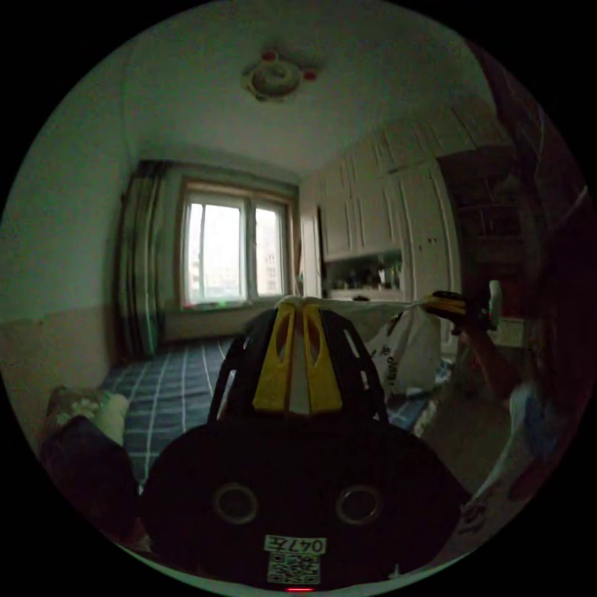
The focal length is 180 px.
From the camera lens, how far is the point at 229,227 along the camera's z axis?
6.755 ft

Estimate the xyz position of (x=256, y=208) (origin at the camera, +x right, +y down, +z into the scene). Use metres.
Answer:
(-0.626, -1.356, 2.242)

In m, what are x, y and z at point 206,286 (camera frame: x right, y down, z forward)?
(-1.133, -0.196, 1.925)

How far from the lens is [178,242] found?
154.5 cm

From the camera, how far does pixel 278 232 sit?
8.416 feet

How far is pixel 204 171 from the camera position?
1563mm

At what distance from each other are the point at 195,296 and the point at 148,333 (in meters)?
0.743

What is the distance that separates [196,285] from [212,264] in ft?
1.053

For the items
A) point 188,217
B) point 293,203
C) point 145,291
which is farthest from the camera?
point 293,203

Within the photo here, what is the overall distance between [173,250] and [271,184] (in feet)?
5.298

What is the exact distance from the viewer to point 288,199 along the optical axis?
238.4 cm

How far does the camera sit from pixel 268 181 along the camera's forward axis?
2.133 m

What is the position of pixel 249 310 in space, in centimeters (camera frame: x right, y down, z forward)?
(-65.7, 8.6, 218.5)

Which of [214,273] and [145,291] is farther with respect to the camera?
[214,273]

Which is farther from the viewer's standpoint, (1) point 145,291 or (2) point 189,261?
(2) point 189,261

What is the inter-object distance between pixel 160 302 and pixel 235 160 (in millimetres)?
1899

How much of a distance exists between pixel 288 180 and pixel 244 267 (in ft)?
4.773

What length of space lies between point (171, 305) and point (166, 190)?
4.184ft

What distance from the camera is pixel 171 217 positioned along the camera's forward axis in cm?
144.6

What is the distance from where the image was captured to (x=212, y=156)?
4.912 ft

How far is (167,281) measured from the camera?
150.5cm

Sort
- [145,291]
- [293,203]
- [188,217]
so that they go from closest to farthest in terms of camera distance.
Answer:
[145,291], [188,217], [293,203]
